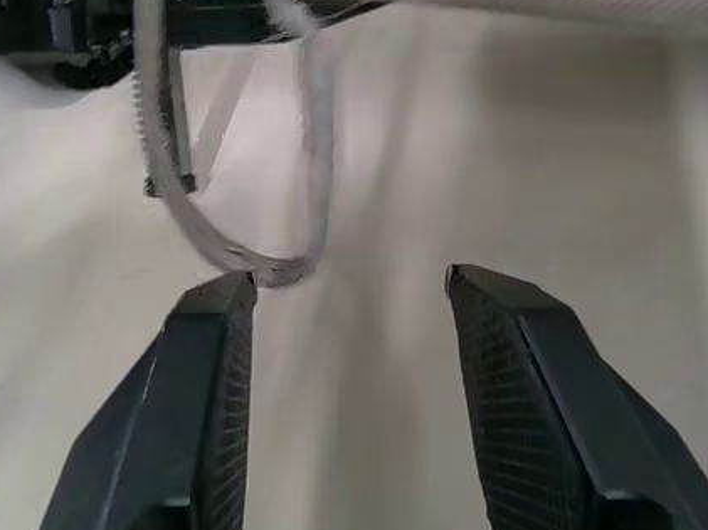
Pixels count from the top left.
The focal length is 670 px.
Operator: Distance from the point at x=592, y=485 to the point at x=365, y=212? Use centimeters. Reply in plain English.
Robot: The estimated distance from the point at x=592, y=485 to the point at x=365, y=212 is 11 centimeters.
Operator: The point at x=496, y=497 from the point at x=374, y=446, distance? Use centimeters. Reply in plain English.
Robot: The point at x=496, y=497 and the point at x=374, y=446 are 5 centimeters apart.
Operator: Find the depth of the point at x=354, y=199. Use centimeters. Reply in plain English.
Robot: The distance between the lens and the point at x=354, y=199 is 17 centimeters.
